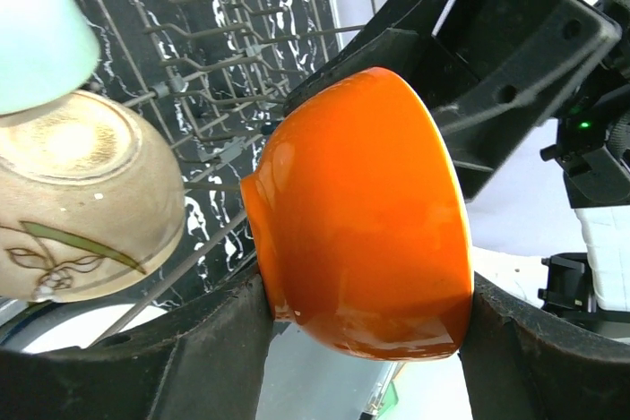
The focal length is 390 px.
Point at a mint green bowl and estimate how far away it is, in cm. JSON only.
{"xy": [32, 45], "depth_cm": 16.2}
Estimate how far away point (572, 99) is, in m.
0.26
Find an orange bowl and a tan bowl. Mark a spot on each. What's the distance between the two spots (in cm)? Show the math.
Orange bowl: pixel (364, 206), depth ≈ 10.4 cm
Tan bowl: pixel (77, 197), depth ≈ 16.8 cm
Offset in the image plane ≈ 12.7 cm
Depth offset = 16.8 − 10.4 = 6.4 cm
Total distance = √(offset in the image plane² + depth offset²) = √(12.7² + 6.4²) = 14.2 cm
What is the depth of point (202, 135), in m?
0.40
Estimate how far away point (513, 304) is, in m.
0.10
